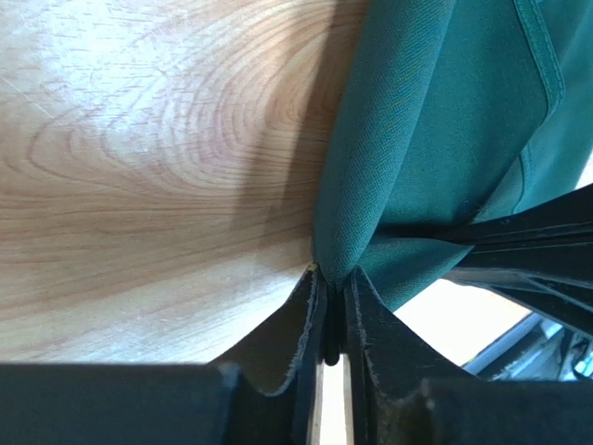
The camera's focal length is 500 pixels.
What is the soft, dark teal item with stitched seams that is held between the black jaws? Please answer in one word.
Fabric
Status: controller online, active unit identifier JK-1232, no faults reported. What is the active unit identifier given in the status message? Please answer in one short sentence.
The active unit identifier is JK-1232.
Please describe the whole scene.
A pair of black gripper jaws pinches a folded piece of dark teal fabric with stitched seams. A light wood-grain surface fills the left side of the view, and another black, gripper-like device touches the fabric at the right. Bright light produces a glare on the surface, and the area at the lower right is partly overexposed.
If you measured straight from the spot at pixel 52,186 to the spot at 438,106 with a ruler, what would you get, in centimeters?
12.3 centimetres
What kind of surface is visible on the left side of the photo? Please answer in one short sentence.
It is a light brown surface with a wood-grain pattern.
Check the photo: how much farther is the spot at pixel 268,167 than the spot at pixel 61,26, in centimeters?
4.5 centimetres
